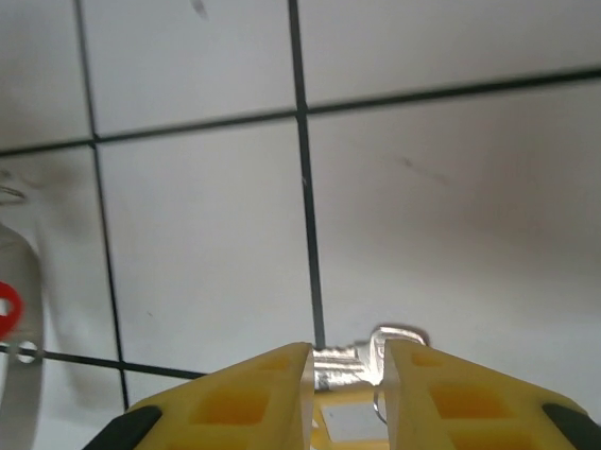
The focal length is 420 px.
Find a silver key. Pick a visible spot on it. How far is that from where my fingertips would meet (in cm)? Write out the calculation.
Where the fingertips would meet: pixel (348, 361), depth ≈ 9.3 cm
Silver key: pixel (353, 364), depth ≈ 14.5 cm
Forward = object depth − fingertip depth = 14.5 − 9.3 = 5.2 cm
Right of the fingertips ≈ 0.3 cm
Down from the fingertips ≈ 2.0 cm
Straight-line distance = √(forward² + right² + down²) = √(5.2² + 0.3² + 2.0²) = 5.6 cm
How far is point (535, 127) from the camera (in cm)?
11.7
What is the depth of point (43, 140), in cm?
19.2
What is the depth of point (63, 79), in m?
0.18
